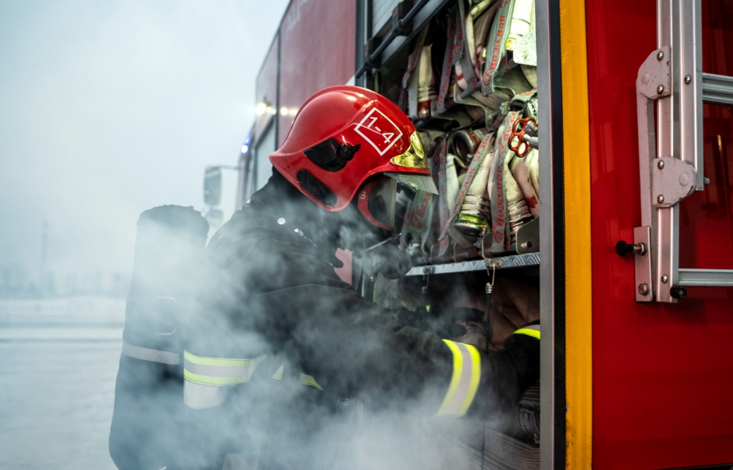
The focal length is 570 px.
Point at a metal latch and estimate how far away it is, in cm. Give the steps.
Pixel: (671, 181)
Edge pixels: (659, 207), (680, 159)
Apparent size = √((680 − 659)² + (207 − 159)²) = 52 px
Real size ≈ 7.6 cm
Depth = focal length × real size / apparent size = 570 × 7.6 / 52 = 83.3 cm
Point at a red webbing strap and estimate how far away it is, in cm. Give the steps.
Pixel: (500, 190)
Edge pixels: (497, 251), (509, 112)
Apparent size = √((509 − 497)² + (251 − 112)²) = 140 px
Real size ≈ 31.8 cm
Depth = focal length × real size / apparent size = 570 × 31.8 / 140 = 129.5 cm
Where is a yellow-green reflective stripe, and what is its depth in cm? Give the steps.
Pixel: (220, 361)
Edge pixels: (183, 357), (263, 358)
Apparent size = √((263 − 183)² + (358 − 357)²) = 80 px
Real size ≈ 14.7 cm
Depth = focal length × real size / apparent size = 570 × 14.7 / 80 = 104.7 cm
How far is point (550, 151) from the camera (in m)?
0.883
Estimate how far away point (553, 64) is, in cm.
89.0
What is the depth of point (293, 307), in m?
0.986
